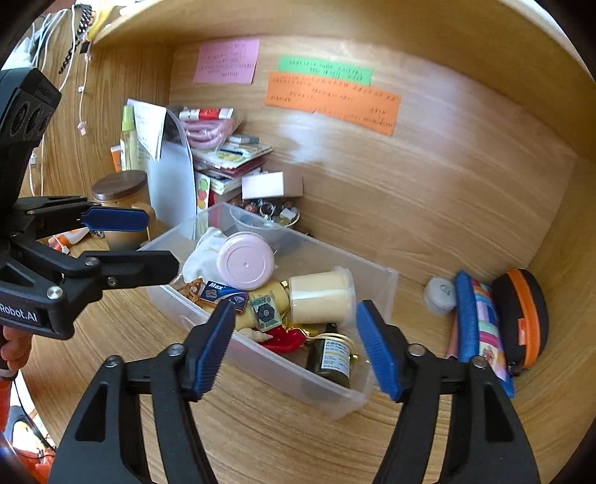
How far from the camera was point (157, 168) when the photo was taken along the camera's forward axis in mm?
325

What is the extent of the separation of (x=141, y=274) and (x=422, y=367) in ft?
0.40

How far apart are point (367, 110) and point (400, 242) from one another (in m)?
0.21

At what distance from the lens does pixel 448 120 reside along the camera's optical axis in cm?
22.3

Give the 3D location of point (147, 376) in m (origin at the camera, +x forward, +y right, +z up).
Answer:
(0.060, -0.052, -0.046)

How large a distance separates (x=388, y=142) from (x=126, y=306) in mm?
412

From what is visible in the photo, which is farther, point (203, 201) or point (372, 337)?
point (203, 201)

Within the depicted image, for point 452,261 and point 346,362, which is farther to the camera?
point 452,261

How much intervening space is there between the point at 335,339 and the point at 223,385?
118 millimetres

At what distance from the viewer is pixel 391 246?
353 mm

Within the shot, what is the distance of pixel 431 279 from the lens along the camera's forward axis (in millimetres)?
328

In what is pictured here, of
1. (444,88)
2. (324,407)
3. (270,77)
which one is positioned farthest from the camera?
(270,77)

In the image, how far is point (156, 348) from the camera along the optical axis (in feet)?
0.65

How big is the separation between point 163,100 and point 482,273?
717 mm

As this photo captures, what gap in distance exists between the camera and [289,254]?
30.5 cm

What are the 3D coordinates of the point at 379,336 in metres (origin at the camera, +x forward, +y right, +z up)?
(0.083, 0.034, -0.036)

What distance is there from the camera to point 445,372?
6.1 centimetres

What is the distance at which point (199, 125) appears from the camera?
0.30 meters

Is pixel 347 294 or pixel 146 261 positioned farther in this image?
pixel 347 294

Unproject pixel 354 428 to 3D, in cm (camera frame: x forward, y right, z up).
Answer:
(16.7, 5.8, -17.6)

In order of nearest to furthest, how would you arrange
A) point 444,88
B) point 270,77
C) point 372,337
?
point 372,337 < point 444,88 < point 270,77

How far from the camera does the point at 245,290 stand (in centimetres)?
24.1

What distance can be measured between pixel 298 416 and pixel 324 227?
29.3cm
